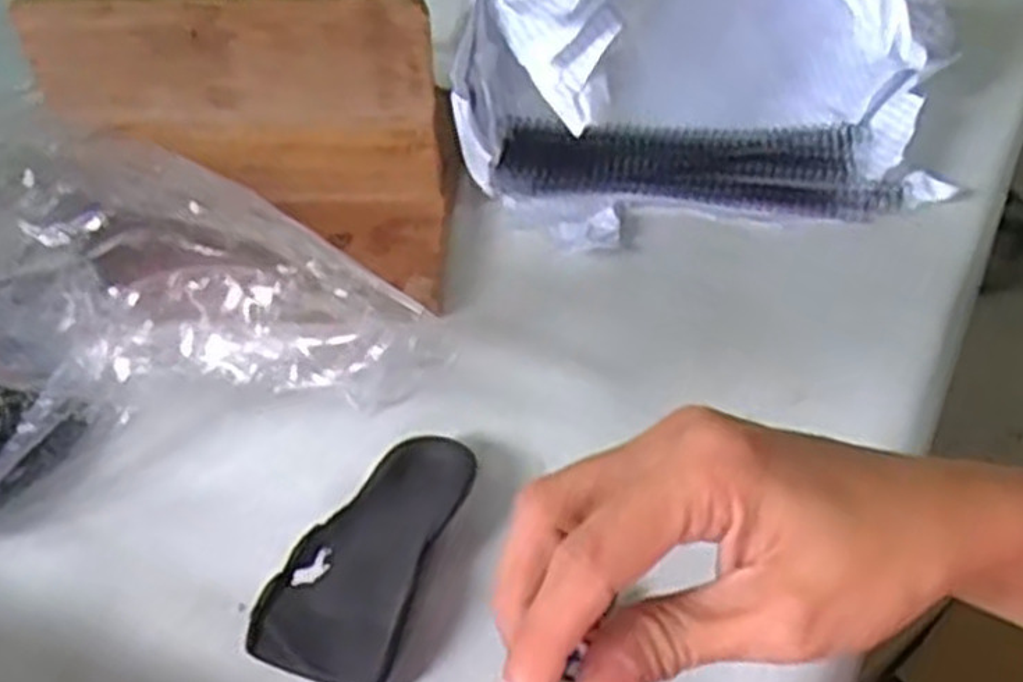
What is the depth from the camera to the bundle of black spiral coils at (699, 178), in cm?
63.5
